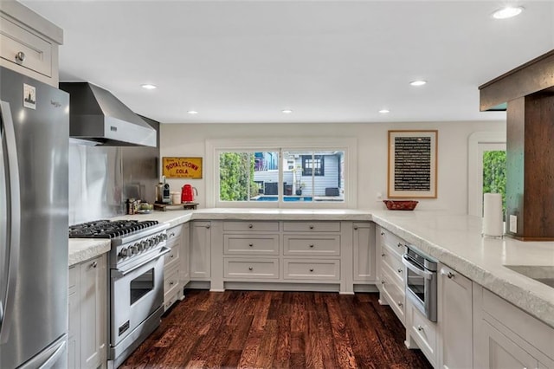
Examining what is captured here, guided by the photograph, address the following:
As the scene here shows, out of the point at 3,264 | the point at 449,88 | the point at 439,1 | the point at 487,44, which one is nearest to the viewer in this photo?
the point at 3,264

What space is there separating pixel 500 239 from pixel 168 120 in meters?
3.86

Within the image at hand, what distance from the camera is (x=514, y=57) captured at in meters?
2.05

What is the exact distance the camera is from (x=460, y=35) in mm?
1729

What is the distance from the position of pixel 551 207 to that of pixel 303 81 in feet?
6.21

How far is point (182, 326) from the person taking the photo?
3027 millimetres

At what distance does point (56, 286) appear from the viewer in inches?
58.9

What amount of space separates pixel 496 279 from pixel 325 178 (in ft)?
10.7

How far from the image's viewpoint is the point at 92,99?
2.47 metres

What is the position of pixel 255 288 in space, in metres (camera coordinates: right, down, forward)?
(-0.26, 1.25, 4.05)

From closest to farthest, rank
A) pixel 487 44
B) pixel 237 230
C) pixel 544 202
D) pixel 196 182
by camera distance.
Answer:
1. pixel 487 44
2. pixel 544 202
3. pixel 237 230
4. pixel 196 182

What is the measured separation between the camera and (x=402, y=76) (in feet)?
8.00

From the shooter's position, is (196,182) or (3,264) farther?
(196,182)

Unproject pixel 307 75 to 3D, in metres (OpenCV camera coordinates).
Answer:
(0.22, -0.78, 2.41)

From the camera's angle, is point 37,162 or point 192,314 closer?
point 37,162

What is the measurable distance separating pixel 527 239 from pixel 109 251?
2783 millimetres

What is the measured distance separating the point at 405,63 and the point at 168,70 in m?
1.58

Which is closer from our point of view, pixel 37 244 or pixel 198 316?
pixel 37 244

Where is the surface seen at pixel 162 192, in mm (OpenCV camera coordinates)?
(-1507, 108, 4414)

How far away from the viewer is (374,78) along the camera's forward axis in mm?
2477

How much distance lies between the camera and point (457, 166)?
443 centimetres

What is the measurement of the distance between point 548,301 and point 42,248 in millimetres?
1900

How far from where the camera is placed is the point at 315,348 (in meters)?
2.63
